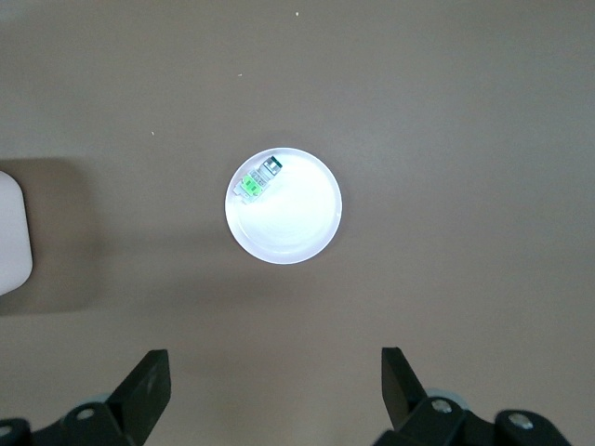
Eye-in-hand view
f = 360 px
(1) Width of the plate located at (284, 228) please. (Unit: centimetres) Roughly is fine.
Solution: 18
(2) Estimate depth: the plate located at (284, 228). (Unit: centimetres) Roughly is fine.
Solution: 59
